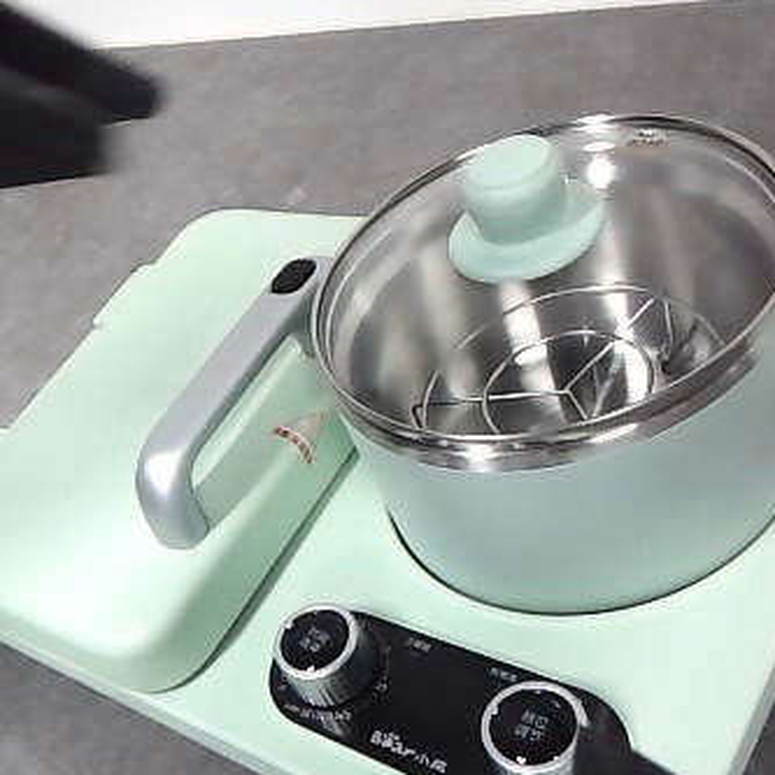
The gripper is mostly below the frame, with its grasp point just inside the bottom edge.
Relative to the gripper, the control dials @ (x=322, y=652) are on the right.
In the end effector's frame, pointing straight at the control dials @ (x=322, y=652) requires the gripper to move down.
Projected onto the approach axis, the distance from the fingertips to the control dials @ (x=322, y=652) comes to 23 centimetres.
